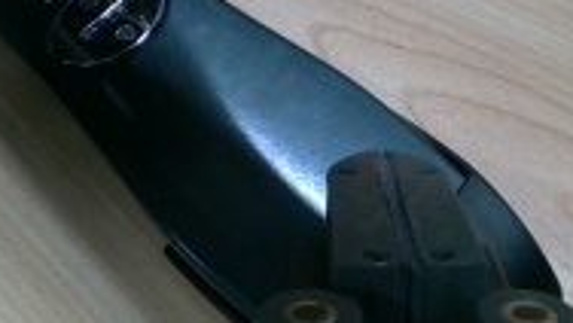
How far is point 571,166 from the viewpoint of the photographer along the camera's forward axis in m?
0.130

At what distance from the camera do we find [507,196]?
129 millimetres

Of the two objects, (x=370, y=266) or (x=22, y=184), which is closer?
(x=370, y=266)

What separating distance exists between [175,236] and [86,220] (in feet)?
0.088

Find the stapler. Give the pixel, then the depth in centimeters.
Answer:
[211, 120], 13.1 centimeters

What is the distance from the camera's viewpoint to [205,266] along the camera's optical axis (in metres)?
0.121

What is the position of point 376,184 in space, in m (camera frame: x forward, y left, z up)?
(0.081, -0.011, -0.003)

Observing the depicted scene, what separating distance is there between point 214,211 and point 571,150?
0.238 feet

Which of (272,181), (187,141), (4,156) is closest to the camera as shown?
(272,181)

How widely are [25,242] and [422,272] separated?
0.344 ft

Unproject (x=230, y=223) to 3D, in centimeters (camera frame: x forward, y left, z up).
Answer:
(11.3, 0.9, -1.1)

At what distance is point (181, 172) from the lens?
13.1cm

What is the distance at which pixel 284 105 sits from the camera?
12.8 centimetres

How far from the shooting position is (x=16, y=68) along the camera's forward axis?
16.8 centimetres

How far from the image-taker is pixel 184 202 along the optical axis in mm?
129

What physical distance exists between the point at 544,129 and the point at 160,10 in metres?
0.086

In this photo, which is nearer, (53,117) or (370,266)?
(370,266)

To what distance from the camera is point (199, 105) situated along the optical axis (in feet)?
0.437
